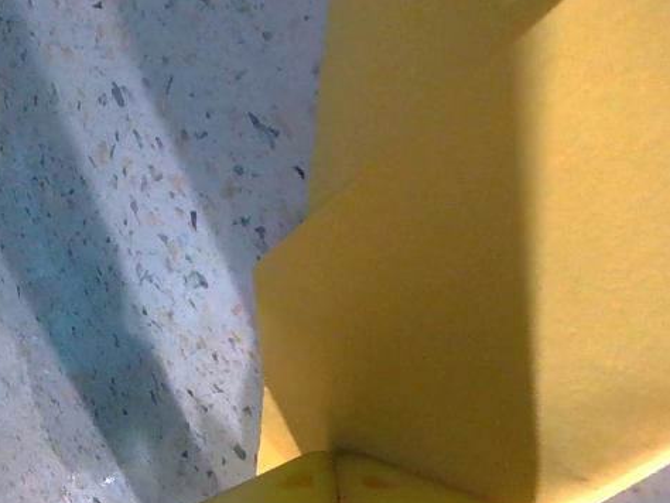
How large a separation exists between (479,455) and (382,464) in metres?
0.019

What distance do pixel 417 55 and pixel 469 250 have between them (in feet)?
0.073

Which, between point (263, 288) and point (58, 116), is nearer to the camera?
point (263, 288)

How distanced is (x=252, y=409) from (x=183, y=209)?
0.040 m

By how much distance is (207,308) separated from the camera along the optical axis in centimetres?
10.6

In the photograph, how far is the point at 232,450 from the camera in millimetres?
113

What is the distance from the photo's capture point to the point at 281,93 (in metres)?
0.079

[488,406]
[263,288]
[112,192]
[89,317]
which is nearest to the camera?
[488,406]

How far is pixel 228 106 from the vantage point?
3.44 inches

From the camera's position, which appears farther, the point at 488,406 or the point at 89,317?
the point at 89,317

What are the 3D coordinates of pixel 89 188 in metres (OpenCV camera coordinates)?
(-0.055, -0.014, 0.124)

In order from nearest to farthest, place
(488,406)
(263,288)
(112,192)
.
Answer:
1. (488,406)
2. (263,288)
3. (112,192)

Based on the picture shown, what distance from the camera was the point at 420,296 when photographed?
0.068 metres

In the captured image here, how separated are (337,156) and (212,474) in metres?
0.084

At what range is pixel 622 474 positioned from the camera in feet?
0.190

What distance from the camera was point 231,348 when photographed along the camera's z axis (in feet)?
0.340

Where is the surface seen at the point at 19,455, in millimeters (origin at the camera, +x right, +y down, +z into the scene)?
(-133, 86, 226)

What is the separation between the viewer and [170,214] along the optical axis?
106 millimetres

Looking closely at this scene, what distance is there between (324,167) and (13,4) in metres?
0.097

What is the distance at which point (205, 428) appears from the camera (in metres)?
0.118

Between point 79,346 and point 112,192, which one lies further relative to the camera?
point 79,346

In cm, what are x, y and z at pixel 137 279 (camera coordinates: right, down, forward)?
(-4.3, 0.6, 12.1)

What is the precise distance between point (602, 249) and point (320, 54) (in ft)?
0.140
